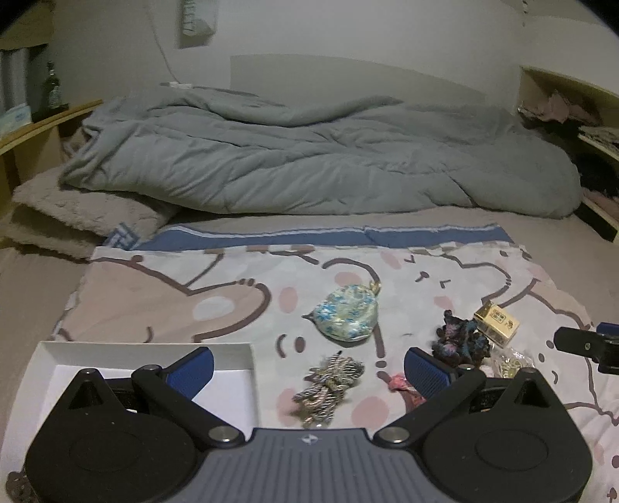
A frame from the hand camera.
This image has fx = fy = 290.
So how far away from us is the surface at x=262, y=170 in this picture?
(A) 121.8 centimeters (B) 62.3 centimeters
(B) 62.3 centimeters
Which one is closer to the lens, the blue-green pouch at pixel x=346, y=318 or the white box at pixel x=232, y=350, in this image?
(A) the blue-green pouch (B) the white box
(B) the white box
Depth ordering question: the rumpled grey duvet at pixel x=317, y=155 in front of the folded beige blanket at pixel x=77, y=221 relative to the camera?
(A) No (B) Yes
(A) No
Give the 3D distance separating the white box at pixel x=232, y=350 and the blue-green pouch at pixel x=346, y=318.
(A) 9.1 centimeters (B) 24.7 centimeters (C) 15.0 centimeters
(C) 15.0 centimeters
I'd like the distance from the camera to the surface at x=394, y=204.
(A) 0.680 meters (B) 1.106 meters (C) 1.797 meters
(A) 0.680 meters
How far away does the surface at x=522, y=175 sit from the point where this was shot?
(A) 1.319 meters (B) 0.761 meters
(B) 0.761 meters
